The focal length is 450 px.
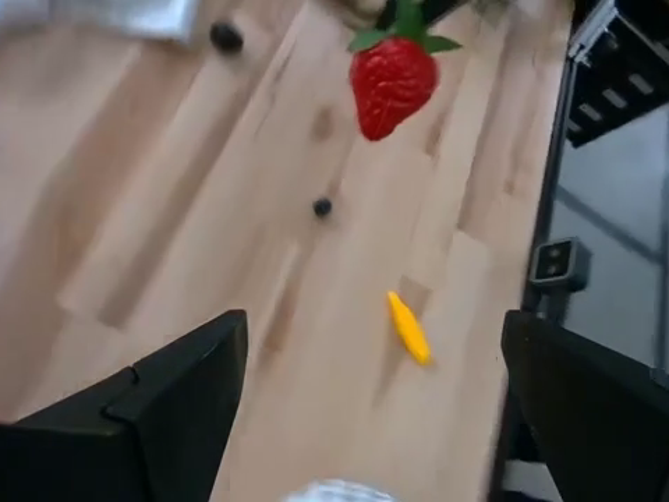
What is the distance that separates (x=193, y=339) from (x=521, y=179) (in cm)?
48.6

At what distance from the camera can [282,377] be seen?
1.148ft

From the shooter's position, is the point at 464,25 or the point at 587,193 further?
the point at 587,193

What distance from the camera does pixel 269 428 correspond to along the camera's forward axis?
0.339 metres

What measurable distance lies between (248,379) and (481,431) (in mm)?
227

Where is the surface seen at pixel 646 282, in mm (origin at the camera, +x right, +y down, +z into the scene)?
(1514, 152, 2142)

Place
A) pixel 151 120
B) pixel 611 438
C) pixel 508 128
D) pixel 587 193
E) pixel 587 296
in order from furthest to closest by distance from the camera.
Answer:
pixel 587 193, pixel 587 296, pixel 508 128, pixel 151 120, pixel 611 438

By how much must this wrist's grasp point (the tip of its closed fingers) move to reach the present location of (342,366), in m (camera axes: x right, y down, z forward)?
(-0.006, 0.075, 0.262)

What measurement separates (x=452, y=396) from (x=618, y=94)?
24.61 inches

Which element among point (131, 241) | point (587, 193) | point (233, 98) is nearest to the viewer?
point (131, 241)

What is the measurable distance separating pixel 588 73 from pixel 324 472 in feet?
2.379

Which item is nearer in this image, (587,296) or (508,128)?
(508,128)

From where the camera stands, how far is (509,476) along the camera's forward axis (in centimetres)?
41.2

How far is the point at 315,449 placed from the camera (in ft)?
1.148

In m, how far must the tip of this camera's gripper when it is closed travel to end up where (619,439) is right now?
0.052

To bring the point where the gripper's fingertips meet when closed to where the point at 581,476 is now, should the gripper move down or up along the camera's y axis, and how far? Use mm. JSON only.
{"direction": "down", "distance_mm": 20}

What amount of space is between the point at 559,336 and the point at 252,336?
0.277 m

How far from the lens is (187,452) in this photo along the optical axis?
0.241 feet

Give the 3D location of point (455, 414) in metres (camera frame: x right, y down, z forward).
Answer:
(0.109, 0.149, 0.405)

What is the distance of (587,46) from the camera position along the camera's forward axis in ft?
1.979

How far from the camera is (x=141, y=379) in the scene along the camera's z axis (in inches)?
2.73

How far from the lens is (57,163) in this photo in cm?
31.1

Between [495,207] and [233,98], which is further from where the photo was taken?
[495,207]

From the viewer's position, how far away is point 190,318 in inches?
12.71

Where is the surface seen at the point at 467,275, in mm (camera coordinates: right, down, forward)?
(130, 24, 439)

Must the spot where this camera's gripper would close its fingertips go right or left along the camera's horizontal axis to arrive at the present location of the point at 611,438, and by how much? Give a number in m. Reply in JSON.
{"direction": "right", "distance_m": 0.032}

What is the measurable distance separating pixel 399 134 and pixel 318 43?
0.376ft
